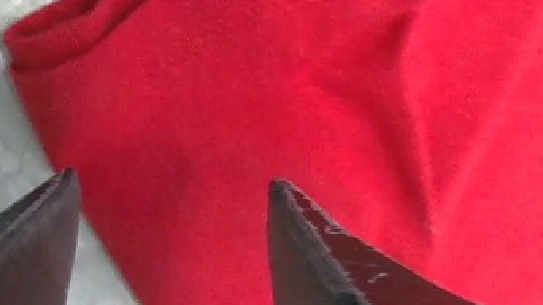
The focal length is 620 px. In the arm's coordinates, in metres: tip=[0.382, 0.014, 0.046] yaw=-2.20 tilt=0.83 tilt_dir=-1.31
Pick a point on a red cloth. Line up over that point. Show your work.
Red cloth: pixel (454, 48)
Going straight down, the gripper lands at: (111, 154)
Gap right in the image ≈ 0.143 m
Gap up in the image ≈ 0.019 m
Image right, in the arm's axes = (cos(yaw), sin(yaw)) = (cos(-2.20), sin(-2.20)) = (-0.589, -0.808)
Image up, in the arm's axes = (-sin(yaw), cos(yaw)) = (0.808, -0.589)
Move = gap right × image right + gap up × image up = 0.143 × (-0.589, -0.808) + 0.019 × (0.808, -0.589) = (-0.069, -0.127) m
Goal = tip + move = (0.382, 0.014) + (-0.069, -0.127) = (0.313, -0.113) m
Length of the move = √((-0.069)² + (-0.127)²) = 0.145 m
Lined up before moving (within 0.02 m)? 0.145 ≥ 0.02, so no
